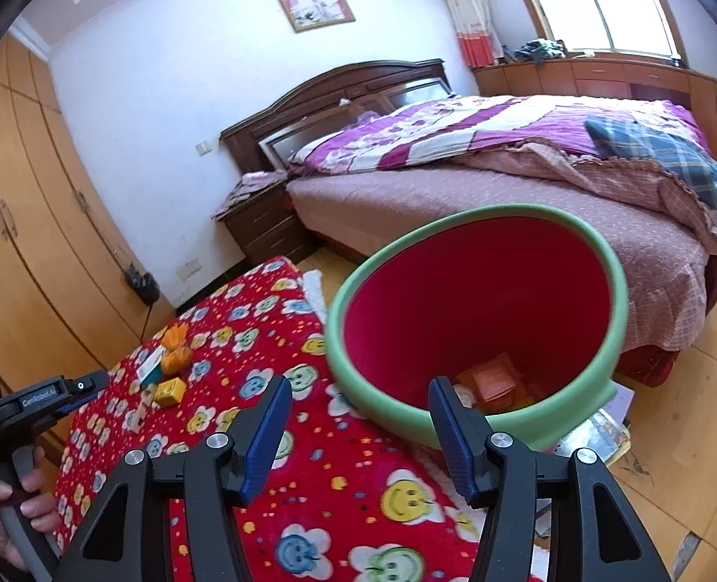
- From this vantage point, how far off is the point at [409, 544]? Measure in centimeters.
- 10.7 cm
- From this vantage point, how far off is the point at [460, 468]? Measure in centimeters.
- 7.0 cm
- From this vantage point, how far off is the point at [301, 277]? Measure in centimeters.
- 47.9 cm
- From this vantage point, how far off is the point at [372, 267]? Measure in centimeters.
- 30.1 cm
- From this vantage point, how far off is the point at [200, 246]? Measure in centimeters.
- 182.0 cm
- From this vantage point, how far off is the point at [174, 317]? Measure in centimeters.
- 173.9 cm
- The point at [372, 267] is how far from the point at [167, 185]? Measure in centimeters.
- 190.7 cm
